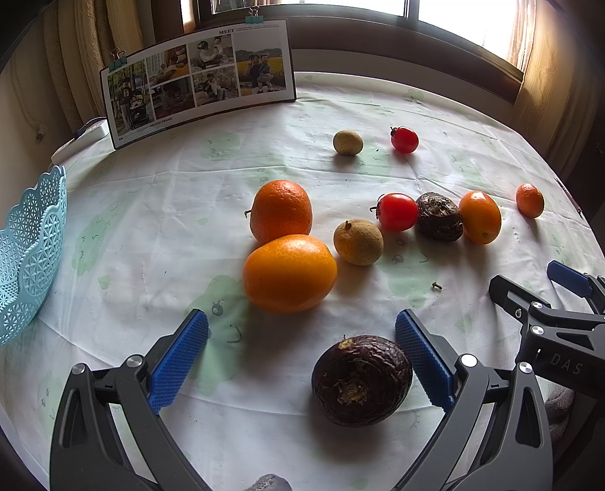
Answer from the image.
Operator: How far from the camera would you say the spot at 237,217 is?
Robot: About 155 mm.
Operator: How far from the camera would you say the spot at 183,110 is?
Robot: About 258 mm.
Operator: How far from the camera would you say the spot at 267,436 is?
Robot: About 79 mm.
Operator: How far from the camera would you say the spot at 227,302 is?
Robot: About 118 mm.
